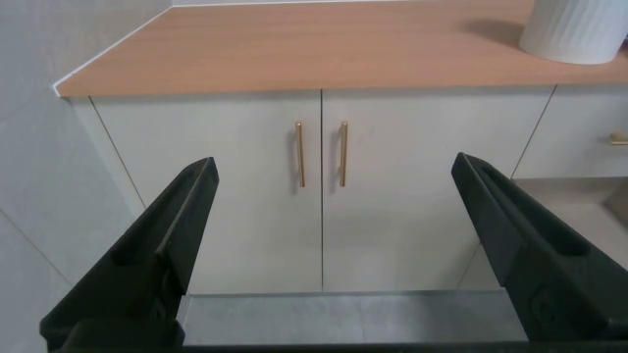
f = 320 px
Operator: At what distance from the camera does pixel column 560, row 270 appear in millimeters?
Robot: 70 millimetres
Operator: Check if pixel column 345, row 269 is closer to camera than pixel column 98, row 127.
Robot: No
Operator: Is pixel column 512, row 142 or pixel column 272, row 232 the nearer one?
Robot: Pixel column 512, row 142
